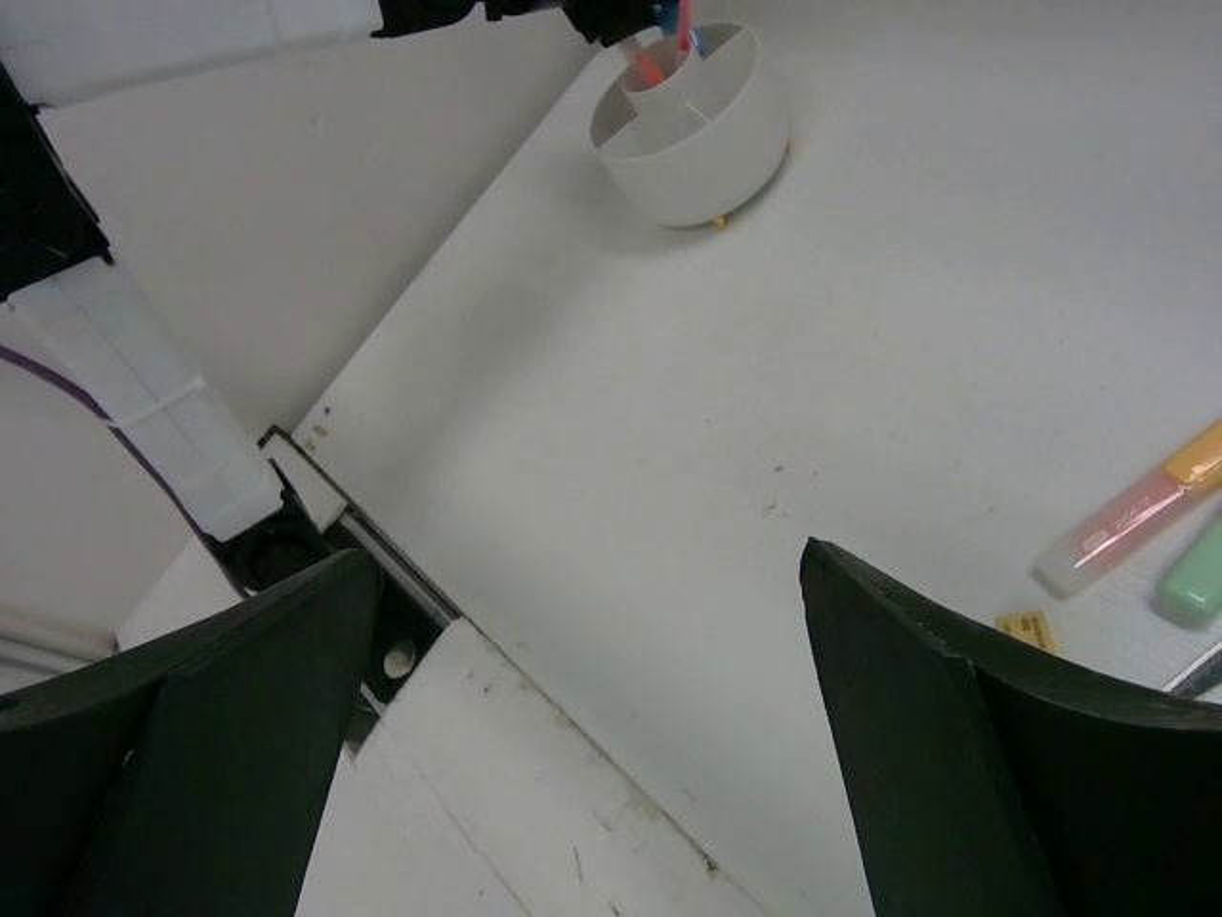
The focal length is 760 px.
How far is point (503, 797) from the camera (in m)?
0.472
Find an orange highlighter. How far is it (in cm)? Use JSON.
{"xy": [1180, 482], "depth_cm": 35.5}
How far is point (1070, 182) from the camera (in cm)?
47.6
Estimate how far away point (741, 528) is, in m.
0.478
